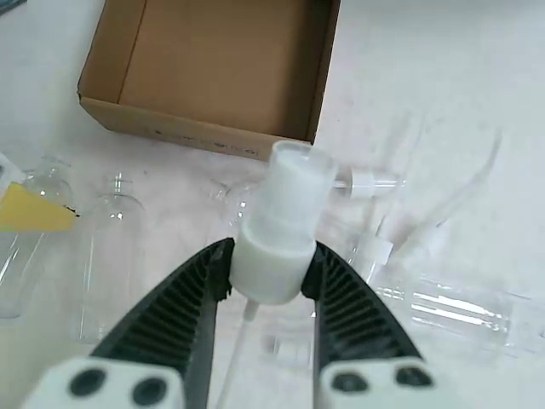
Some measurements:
What is the distance between the camera and the cardboard box at 222,68? Report lengths in inches. A rough figure will do. Tell me briefly. That's 12 inches.
What's farther from the viewpoint: point 31,355 or point 492,123? Tell me briefly. Probably point 492,123.
I'd like to know which is nearer the camera: point 333,341 or point 80,328. Tell me briefly. Point 333,341, it seems.
How much distance separates the camera from point 353,215? Report lengths in inches. A rough figure will do. Tell me briefly. Roughly 12 inches from the viewpoint.
I need the actual distance from point 102,52 to the cardboard box at 222,68, not the on-screen one. Report lengths in inches. A rough figure will do. Tell me briefly. Just about 3 inches.
what depth is point 102,52 at
Report lengths in inches. A rough figure will do. Tell me briefly. I'd estimate 11 inches.
Now find how far point 353,215 is from point 31,355. Report lengths in inches. A rough figure will do. Tell me briefly. Around 10 inches, point to point.
Can you tell how far point 473,254 is from the camera? Report lengths in inches. A rough figure will do. Tell me briefly. It's roughly 12 inches from the lens.
